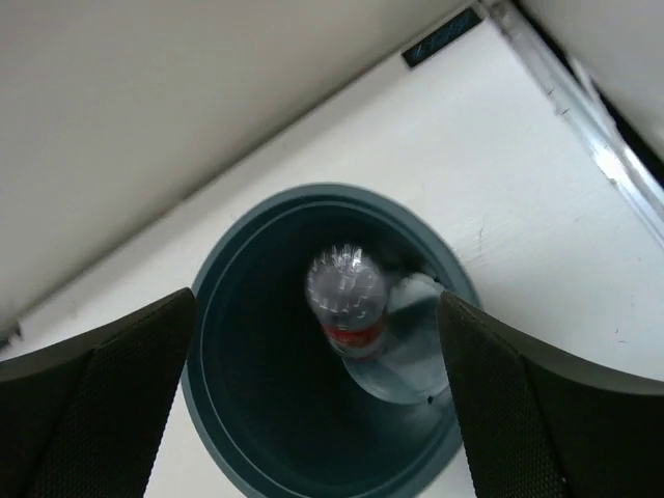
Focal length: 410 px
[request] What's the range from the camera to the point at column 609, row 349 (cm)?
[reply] 41.4 cm.
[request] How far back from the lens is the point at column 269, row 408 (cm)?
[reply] 35.9 cm.
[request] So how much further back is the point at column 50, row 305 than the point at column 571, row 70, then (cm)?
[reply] 27.6 cm.
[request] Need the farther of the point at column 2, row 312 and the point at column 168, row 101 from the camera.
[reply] The point at column 2, row 312.
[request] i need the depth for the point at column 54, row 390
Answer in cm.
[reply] 7.6 cm.
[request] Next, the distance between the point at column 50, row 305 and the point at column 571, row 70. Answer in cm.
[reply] 94.4 cm.
